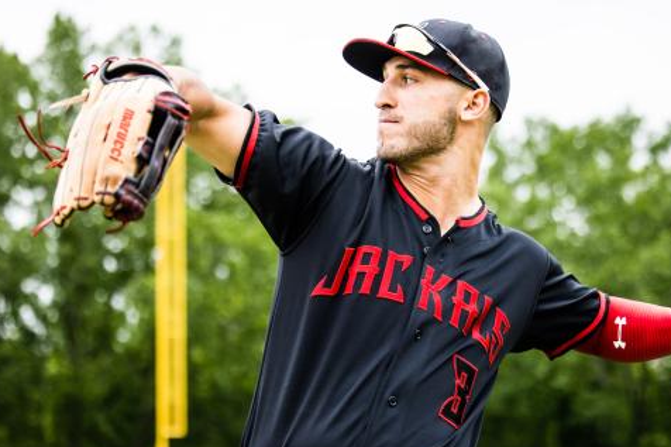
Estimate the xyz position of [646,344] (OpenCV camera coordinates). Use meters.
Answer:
(1.03, 0.40, 3.85)

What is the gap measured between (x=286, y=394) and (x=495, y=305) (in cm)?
71

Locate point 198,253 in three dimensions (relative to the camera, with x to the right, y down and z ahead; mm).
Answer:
(-3929, 848, 33625)

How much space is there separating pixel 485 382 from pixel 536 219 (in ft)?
111

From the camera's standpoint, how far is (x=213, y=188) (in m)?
36.2

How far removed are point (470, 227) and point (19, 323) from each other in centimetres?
3262

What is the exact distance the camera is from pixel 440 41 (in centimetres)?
345

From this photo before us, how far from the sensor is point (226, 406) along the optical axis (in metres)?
36.8

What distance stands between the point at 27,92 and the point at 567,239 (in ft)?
55.3

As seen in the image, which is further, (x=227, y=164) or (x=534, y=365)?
(x=534, y=365)

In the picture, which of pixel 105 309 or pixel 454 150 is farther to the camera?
pixel 105 309

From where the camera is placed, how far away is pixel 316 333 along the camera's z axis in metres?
3.22

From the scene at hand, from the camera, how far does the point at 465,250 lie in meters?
3.48

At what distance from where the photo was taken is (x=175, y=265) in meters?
18.0

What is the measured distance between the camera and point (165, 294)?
18.1m

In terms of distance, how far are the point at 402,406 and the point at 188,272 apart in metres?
30.8

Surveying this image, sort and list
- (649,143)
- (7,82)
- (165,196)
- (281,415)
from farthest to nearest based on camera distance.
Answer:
(649,143)
(7,82)
(165,196)
(281,415)

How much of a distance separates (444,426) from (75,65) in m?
32.5

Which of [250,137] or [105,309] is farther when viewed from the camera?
[105,309]

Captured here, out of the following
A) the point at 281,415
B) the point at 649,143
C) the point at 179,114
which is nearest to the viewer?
the point at 179,114

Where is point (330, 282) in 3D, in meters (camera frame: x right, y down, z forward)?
(-0.01, 0.16, 3.24)

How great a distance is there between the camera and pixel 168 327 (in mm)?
18880

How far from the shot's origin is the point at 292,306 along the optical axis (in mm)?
3281
